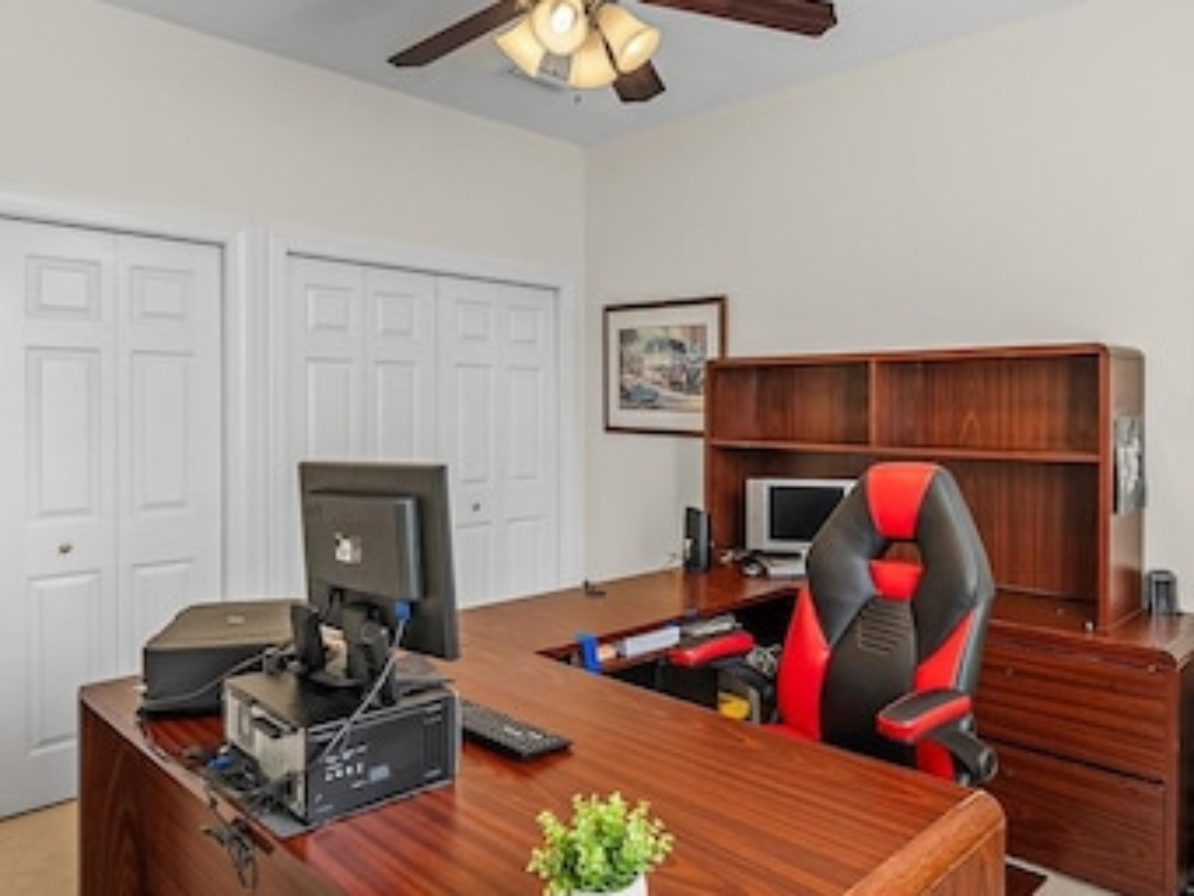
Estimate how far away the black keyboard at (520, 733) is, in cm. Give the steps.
Edge pixels: (458, 704), (569, 748)
Physical size ≈ 22.1 cm
Apparent size = sqrt((569 - 458)^2 + (748 - 704)^2) = 119 px
Focal length ≈ 930 px
Distance = focal length * physical size / apparent size = 930 * 22.1 / 119 = 172.7 cm
